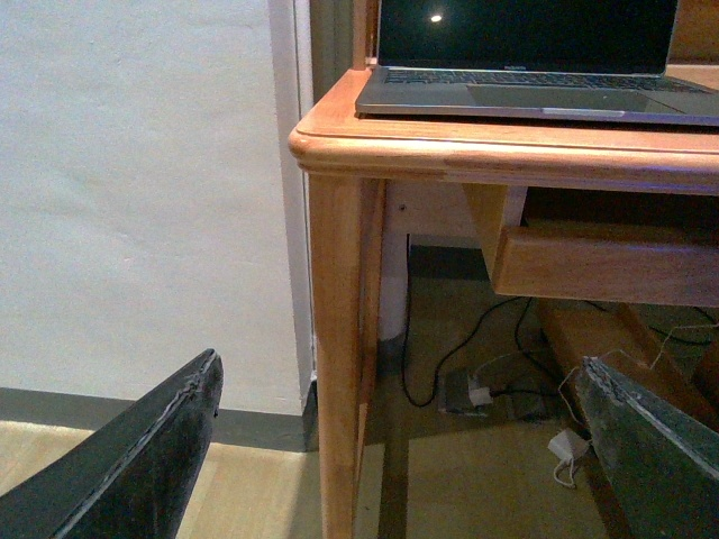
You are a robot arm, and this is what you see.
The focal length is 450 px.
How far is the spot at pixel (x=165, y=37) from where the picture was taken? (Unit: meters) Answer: 0.538 meters
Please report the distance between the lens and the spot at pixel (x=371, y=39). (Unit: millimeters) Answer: 538 millimeters
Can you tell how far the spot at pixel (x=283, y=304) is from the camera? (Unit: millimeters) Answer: 743 millimeters
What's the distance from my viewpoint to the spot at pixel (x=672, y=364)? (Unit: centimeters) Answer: 100.7 centimeters
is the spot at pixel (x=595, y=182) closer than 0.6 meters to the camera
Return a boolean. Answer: true
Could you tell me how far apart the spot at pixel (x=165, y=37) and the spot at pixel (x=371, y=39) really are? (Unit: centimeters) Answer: 24.9 centimeters
